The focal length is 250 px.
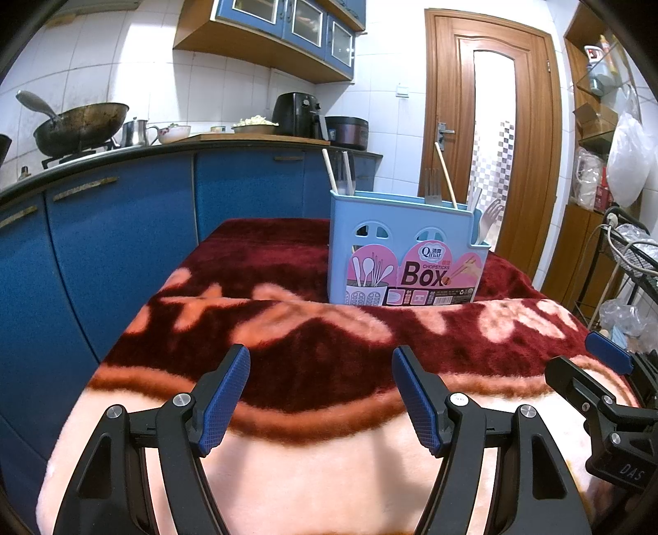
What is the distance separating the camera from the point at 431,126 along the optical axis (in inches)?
47.09

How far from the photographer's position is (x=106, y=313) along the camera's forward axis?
0.42 meters

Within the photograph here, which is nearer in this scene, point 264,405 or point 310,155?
point 264,405

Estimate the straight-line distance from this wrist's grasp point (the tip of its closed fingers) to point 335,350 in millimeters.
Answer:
69

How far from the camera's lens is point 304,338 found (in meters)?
0.21

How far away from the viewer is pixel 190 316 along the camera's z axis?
0.22 metres

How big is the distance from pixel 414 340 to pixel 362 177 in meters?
1.33

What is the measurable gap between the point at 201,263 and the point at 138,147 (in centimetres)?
34.5

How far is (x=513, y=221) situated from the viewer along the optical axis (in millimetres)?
1154

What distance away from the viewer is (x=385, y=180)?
4.894 ft

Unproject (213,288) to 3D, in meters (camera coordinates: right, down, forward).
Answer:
(-0.133, 0.008, 0.289)

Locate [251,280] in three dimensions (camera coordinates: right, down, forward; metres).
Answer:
(-0.090, -0.001, 0.308)

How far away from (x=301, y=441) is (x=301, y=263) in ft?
0.79

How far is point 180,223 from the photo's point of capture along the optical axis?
1.801ft

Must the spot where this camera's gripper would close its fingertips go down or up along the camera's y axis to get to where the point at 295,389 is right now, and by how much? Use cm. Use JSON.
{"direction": "down", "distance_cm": 3.8}

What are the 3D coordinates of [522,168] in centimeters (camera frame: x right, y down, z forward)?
(112.8, -64.0, 100.2)

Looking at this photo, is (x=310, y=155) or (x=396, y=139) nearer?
(x=310, y=155)

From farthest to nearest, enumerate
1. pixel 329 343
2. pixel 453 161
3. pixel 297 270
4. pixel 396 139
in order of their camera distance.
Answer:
pixel 396 139
pixel 453 161
pixel 297 270
pixel 329 343

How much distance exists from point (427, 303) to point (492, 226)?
4.513ft

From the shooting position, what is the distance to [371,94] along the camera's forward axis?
50.46 inches

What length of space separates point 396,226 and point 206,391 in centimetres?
20.7

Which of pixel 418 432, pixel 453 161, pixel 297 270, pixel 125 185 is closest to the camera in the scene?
pixel 418 432

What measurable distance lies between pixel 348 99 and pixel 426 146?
609 mm

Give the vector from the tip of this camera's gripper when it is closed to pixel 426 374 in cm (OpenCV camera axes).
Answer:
(4.1, 0.1, -4.1)

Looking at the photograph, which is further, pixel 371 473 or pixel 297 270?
pixel 297 270

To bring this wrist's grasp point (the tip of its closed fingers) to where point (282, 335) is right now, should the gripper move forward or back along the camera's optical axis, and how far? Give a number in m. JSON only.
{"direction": "forward", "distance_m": 0.078}

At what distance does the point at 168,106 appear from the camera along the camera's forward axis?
73.0cm
